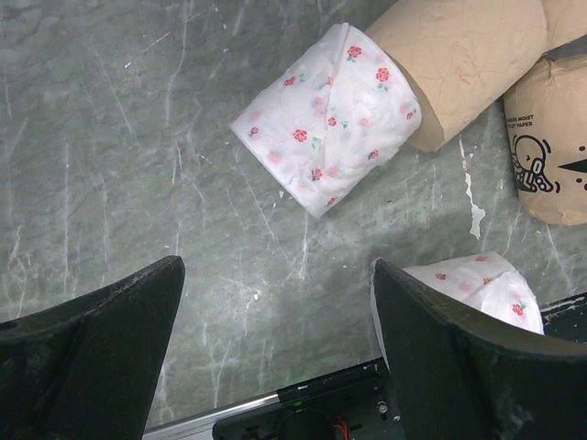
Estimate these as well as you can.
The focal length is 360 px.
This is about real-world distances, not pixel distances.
What's the length of the vector from the spot at [234, 298] to the spot at [71, 402]? Roughly is fine. Tell me briefly. roughly 12 inches
What's the camera depth reading for the spot at [467, 307]? Roughly is fine. Tell me briefly. Looks like 4 inches.
Is the spot at [454, 341] in front of the spot at [234, 298], as seen from the camera? Yes.
Which of the spot at [30, 170] and the spot at [121, 304] is the camera farther from? Tell me briefly. I'd go with the spot at [30, 170].
Estimate how far from the lens the spot at [138, 344] is. Roughly is fine. Tell me briefly. I'd say 4 inches.
How far from the spot at [30, 170] is the spot at [454, 341]? Roughly is fine. Tell me briefly. It's about 15 inches.
What's the z-distance of the spot at [71, 402] from the camera? Roughly is fine. Tell me briefly. That's 3 inches.
